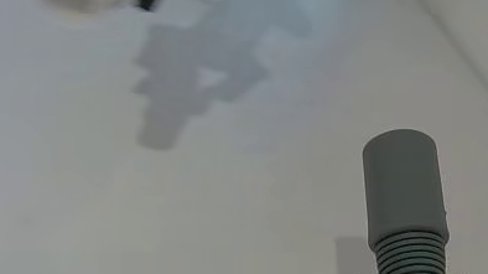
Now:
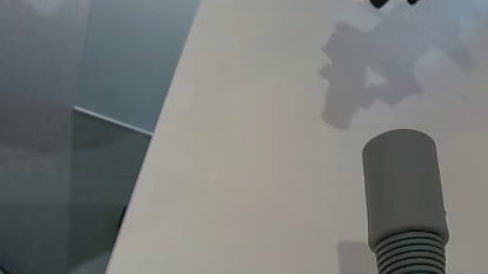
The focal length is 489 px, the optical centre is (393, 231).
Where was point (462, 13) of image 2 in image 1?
[307, 3]
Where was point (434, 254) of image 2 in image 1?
on the gripper
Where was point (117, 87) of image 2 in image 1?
out of view
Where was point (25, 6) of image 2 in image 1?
out of view
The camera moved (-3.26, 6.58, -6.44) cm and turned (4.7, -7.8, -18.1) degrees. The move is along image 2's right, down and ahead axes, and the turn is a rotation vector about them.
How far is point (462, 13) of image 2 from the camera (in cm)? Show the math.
Match in image 1: (307, 3)
Lens distortion: small
With the camera's turn undone = (307, 3) rotated by (-4.7, 7.8, 18.1) degrees = (441, 46)
Disparity in y = 46 - 13 = 33 px
Pixels from centre = 46 - 231 = -185 px
Depth = (focal length * move down - pixels from centre * move ahead) / disparity = (489 * 6.58 - (-185) * (-6.44)) / 33 = (3217.62 - 1191.4) / 33 = 2026.22 / 33 = 61.4 cm
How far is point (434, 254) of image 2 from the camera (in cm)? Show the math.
Match in image 1: it moves with the camera, so can't triangulate
Depth by eye ≈ 16.9 cm
